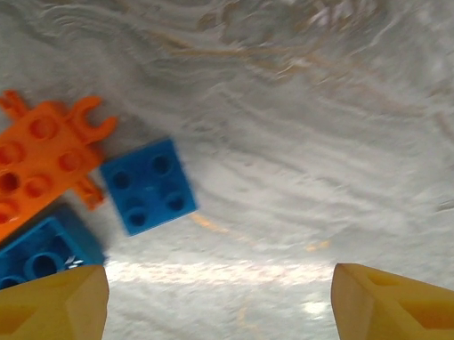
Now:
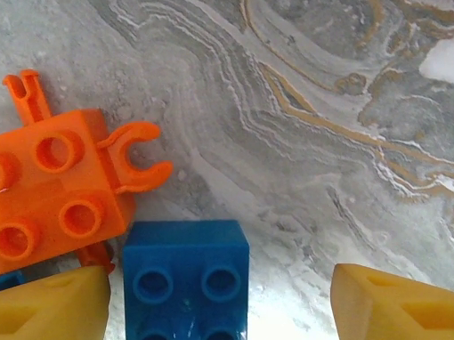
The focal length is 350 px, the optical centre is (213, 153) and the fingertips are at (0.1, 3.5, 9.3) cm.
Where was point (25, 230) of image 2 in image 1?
[39, 180]
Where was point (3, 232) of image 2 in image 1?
[27, 185]
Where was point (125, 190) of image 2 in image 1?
[92, 141]
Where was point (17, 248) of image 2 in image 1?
[39, 193]
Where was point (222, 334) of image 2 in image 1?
[177, 198]
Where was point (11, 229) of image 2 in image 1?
[31, 182]
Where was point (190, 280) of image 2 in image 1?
[144, 171]
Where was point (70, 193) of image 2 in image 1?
[58, 150]
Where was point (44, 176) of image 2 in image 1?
[39, 145]
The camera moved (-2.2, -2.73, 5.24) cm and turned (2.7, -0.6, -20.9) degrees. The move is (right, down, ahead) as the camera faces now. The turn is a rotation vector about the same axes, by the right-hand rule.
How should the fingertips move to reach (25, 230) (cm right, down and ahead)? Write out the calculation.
In image 1: (39, 180)
Lens distortion: small
With the camera's turn undone = (39, 180) rotated by (-2.7, 0.6, 20.9) degrees = (42, 133)
Parallax in y = 133 - 230 = -97 px
Pixels from centre = 133 - 153 = -20 px
Depth = (focal length * move down - pixels from centre * move ahead) / parallax = (350 * (-2.73) - (-20) * 5.24) / (-97) = (-955.5 - (-104.8)) / (-97) = -850.7 / (-97) = 8.8 cm
Right of the camera = (x - centre x) * depth / focal length = (25 - 213) * 8.8 / 350 = -4.7 cm
Down from the camera = (y - centre y) * depth / focal length = (230 - 153) * 8.8 / 350 = 1.9 cm
Offset = (right, down, depth) - fingertips = (-4.7, 1.9, 8.8) - (0.1, 3.5, 9.3) = (-4.8, -1.6, -0.5) cm
Between the fingers? maybe
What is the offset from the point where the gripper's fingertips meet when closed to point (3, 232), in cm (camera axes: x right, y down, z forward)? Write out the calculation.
In image 1: (27, 185)
Lens distortion: small
With the camera's turn undone = (27, 185) rotated by (-2.7, 0.6, 20.9) degrees = (29, 133)
Parallax in y = 133 - 232 = -99 px
Pixels from centre = 133 - 153 = -20 px
Depth = (focal length * move down - pixels from centre * move ahead) / parallax = (350 * (-2.73) - (-20) * 5.24) / (-99) = (-955.5 - (-104.8)) / (-99) = -850.7 / (-99) = 8.6 cm
Right of the camera = (x - centre x) * depth / focal length = (3 - 213) * 8.6 / 350 = -5.2 cm
Down from the camera = (y - centre y) * depth / focal length = (232 - 153) * 8.6 / 350 = 1.9 cm
Offset = (right, down, depth) - fingertips = (-5.2, 1.9, 8.6) - (0.1, 3.5, 9.3) = (-5.3, -1.6, -0.7) cm
Between the fingers? no
